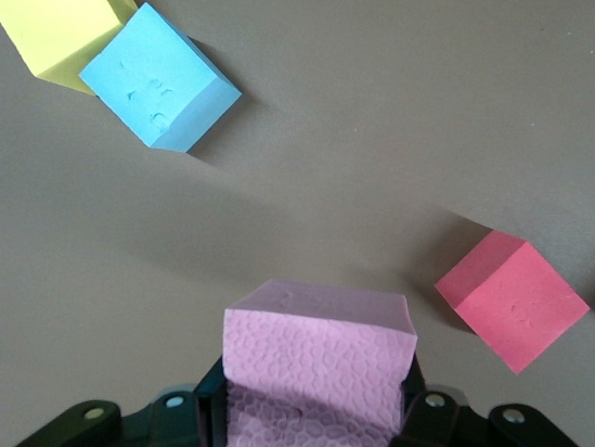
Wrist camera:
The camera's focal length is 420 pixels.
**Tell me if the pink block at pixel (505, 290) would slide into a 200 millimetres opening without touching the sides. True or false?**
true

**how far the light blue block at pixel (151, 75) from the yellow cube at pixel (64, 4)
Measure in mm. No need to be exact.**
64

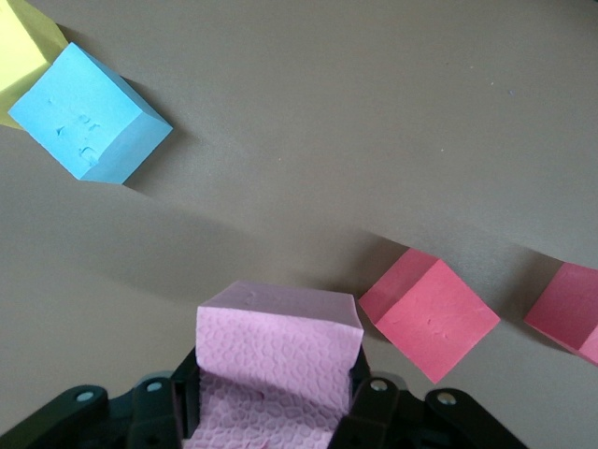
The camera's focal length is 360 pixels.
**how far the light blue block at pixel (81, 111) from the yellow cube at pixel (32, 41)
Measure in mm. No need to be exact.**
49

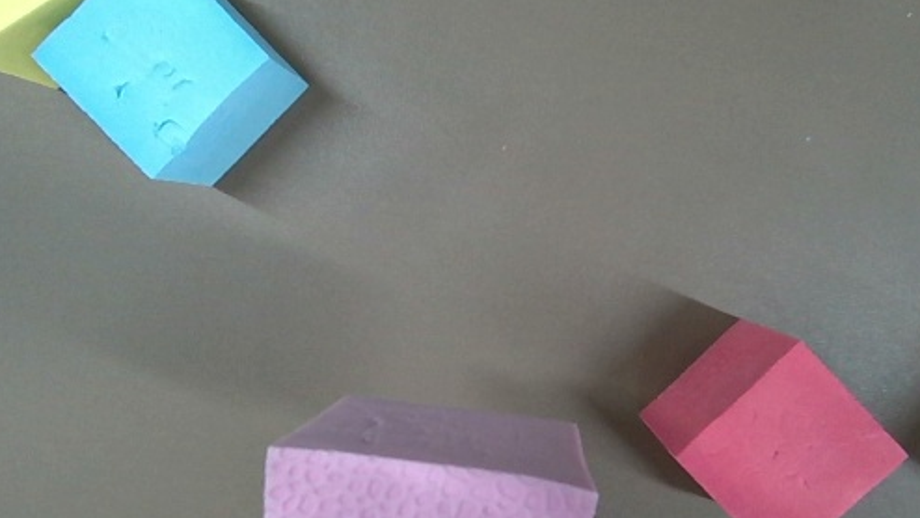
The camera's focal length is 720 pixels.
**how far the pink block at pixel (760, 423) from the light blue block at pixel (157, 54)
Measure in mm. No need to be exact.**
249

